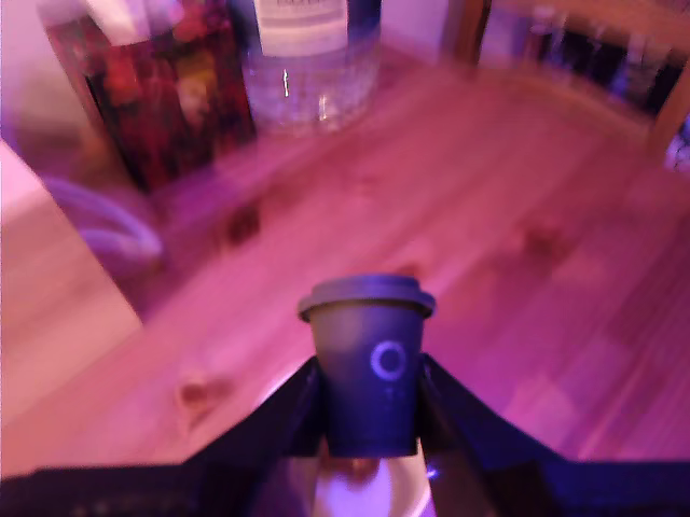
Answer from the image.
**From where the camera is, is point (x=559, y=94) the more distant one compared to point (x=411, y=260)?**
Yes.

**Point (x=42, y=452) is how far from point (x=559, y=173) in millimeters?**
404

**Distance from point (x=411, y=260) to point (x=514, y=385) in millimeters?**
108

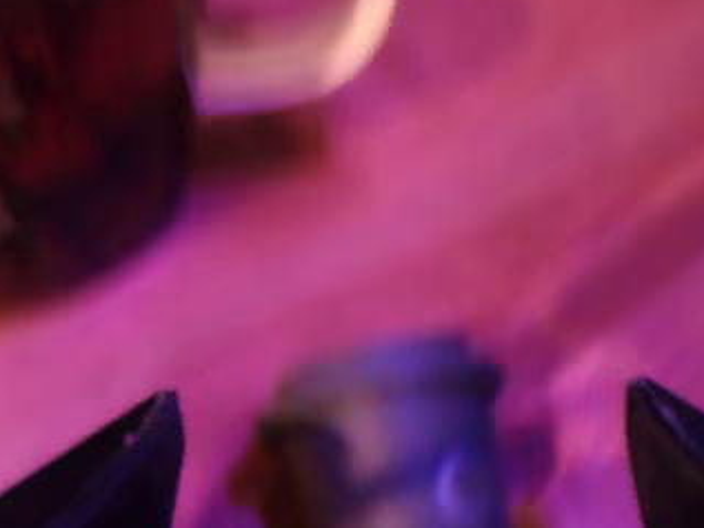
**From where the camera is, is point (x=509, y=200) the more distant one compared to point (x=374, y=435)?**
Yes.

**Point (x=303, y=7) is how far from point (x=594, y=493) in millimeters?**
120

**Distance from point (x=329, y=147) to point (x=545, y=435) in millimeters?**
69

